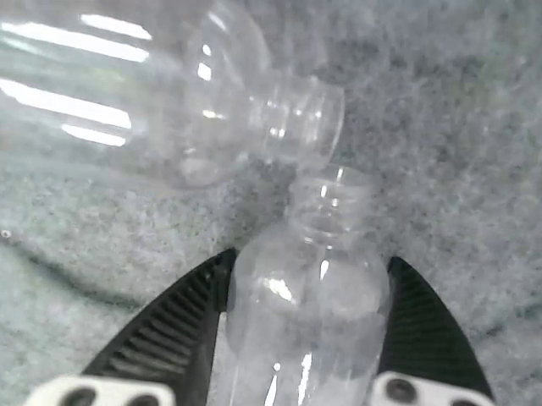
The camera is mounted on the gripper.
**Estimate depth: the spot at pixel <441, 16>. (in metres)**
0.092 metres

**Estimate depth: the spot at pixel <202, 280>. (in metres)**
0.108 metres

**Estimate depth: the spot at pixel <62, 101>. (in metres)**
0.100 metres

**Estimate depth: the spot at pixel <194, 300>. (in metres)**
0.101 metres

**Estimate depth: the spot at pixel <8, 55>. (in metres)**
0.095 metres

**Estimate depth: the spot at pixel <212, 268>. (in metres)**
0.114 metres

